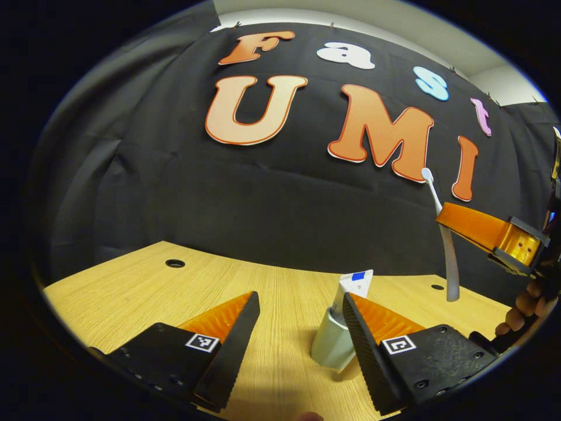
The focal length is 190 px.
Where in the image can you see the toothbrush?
[447, 245]

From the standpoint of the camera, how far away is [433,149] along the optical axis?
19.06 inches

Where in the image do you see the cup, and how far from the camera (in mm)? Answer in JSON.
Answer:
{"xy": [332, 345], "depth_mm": 171}

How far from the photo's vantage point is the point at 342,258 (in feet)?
1.932

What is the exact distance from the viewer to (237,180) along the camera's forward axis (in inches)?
22.50

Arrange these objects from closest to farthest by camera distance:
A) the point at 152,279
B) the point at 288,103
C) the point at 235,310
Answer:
the point at 235,310 < the point at 152,279 < the point at 288,103

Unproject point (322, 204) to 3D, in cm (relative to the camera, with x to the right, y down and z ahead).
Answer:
(13.0, -2.0, 56.3)

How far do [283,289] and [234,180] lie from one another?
392 millimetres

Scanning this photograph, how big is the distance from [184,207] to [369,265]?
2.266 ft

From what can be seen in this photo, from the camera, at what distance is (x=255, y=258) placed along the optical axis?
2.000 ft

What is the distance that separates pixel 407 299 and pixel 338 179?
1.547ft

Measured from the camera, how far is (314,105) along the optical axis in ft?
1.671

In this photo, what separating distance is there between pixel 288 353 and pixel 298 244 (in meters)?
0.408

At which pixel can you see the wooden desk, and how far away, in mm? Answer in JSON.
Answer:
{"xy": [159, 299], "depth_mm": 273}

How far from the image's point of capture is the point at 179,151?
1.883ft

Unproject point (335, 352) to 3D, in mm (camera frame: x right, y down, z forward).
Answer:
(65, 211, 168)

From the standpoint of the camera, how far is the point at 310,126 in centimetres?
52.2

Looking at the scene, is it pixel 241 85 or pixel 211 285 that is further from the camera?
pixel 241 85

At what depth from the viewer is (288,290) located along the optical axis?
0.440m

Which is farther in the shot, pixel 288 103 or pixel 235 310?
pixel 288 103
